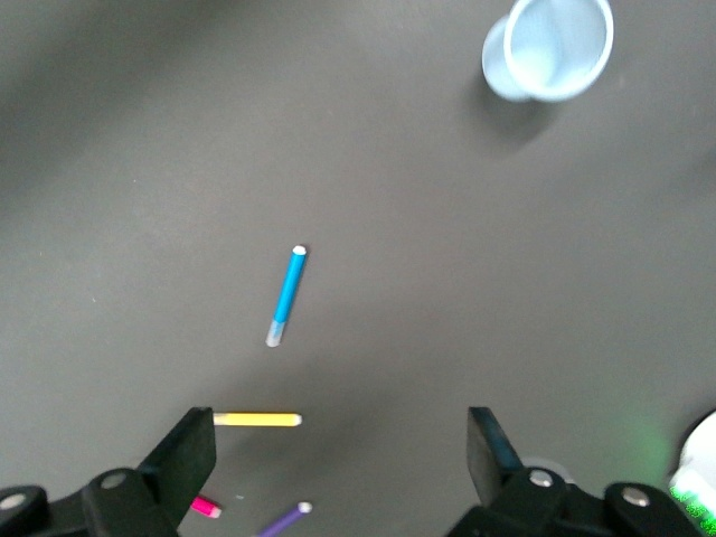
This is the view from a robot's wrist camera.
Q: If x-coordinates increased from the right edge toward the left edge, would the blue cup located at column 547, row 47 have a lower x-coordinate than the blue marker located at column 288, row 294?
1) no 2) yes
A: 2
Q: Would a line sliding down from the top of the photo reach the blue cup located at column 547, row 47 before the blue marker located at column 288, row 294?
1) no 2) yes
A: 2
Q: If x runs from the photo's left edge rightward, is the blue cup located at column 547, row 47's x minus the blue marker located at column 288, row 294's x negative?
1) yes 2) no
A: 2
